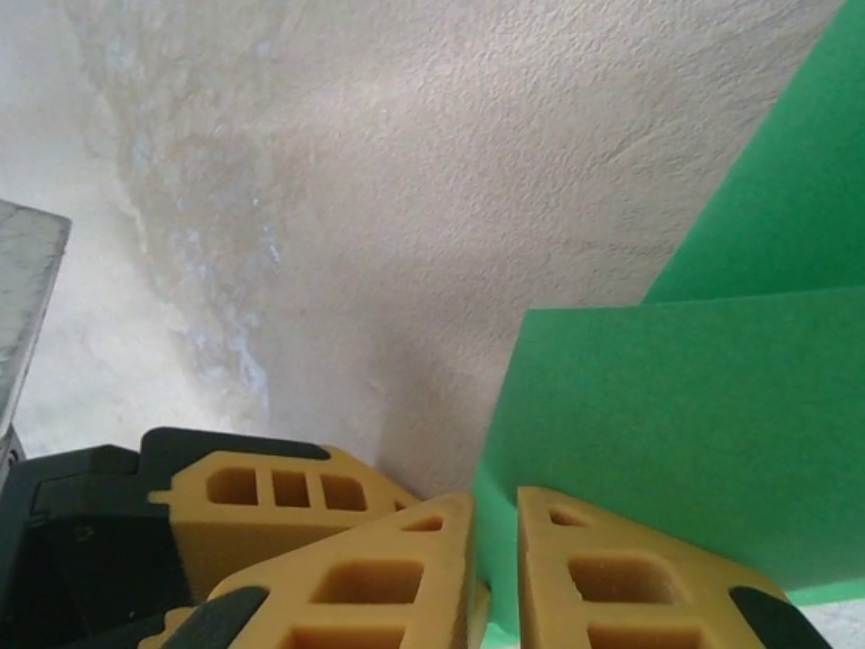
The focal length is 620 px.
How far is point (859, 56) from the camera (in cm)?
6.6
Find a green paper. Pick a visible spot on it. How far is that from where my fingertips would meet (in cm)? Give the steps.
Where the fingertips would meet: pixel (499, 517), depth ≈ 9.4 cm
Green paper: pixel (804, 436), depth ≈ 6.1 cm
Forward = object depth - fingertip depth = 6.1 - 9.4 = -3.3 cm
Right of the fingertips ≈ 3.0 cm
Down from the fingertips ≈ -2.0 cm
Total distance = √(forward² + right² + down²) = √((-3.3)² + 3.0² + (-2.0)²) = 4.9 cm
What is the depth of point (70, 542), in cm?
10.5
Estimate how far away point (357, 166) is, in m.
0.128
